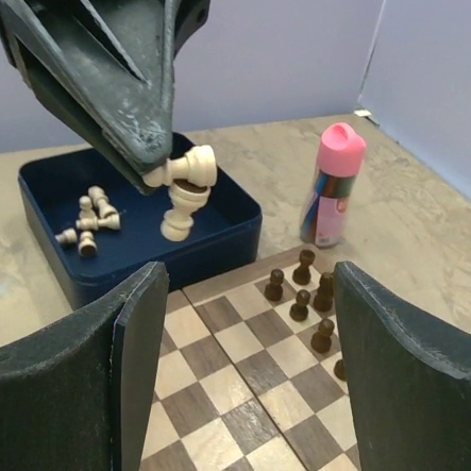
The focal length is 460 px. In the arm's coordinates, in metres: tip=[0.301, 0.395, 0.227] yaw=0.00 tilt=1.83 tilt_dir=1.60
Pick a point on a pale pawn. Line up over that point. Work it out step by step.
Pale pawn: pixel (187, 195)
Where the gripper would land: below the picture
Offset right in the picture ≈ -0.025 m
Offset up in the picture ≈ 0.042 m
Picture right, in the arm's axes = (cos(yaw), sin(yaw)) = (cos(0.00), sin(0.00)) = (1.000, 0.000)
Picture up, in the arm's axes = (-sin(yaw), cos(yaw)) = (0.000, 1.000)
Move = offset right * picture right + offset up * picture up = -0.025 * (1.000, 0.000) + 0.042 * (0.000, 1.000) = (-0.025, 0.042) m
Target = tip + move = (0.301, 0.395) + (-0.025, 0.042) = (0.276, 0.437) m
Length of the move = sqrt((-0.025)^2 + 0.042^2) = 0.049 m
Lined up before the move (within 0.02 m)? 0.049 >= 0.02, so no
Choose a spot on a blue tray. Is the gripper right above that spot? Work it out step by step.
Blue tray: pixel (218, 248)
Where the gripper would land: below the picture
Offset right in the picture ≈ -0.012 m
Offset up in the picture ≈ 0.202 m
Picture right, in the arm's axes = (cos(yaw), sin(yaw)) = (cos(0.00), sin(0.00)) = (1.000, 0.000)
Picture up, in the arm's axes = (-sin(yaw), cos(yaw)) = (0.000, 1.000)
Move = offset right * picture right + offset up * picture up = -0.012 * (1.000, 0.000) + 0.202 * (0.000, 1.000) = (-0.012, 0.202) m
Target = tip + move = (0.301, 0.395) + (-0.012, 0.202) = (0.289, 0.597) m
Length of the move = sqrt((-0.012)^2 + 0.202^2) = 0.202 m
Lined up (within 0.02 m)? 0.202 >= 0.02, so no
